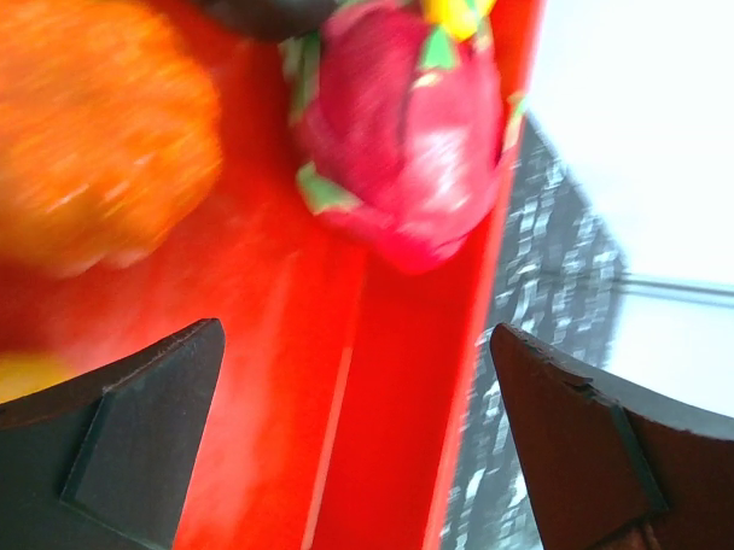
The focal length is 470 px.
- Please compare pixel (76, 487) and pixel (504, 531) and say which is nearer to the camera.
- Pixel (76, 487).
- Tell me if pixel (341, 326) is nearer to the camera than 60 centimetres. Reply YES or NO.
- YES.
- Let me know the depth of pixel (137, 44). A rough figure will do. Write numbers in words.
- Twelve centimetres.
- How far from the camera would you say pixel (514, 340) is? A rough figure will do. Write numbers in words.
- Thirteen centimetres.
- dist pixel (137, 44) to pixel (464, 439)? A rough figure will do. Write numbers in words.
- Thirty-nine centimetres.
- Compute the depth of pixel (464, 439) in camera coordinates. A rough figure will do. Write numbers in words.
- Forty-two centimetres.
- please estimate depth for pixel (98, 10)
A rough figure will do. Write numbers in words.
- Eleven centimetres.
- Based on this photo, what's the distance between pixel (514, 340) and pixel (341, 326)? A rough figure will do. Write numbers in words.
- Sixteen centimetres.
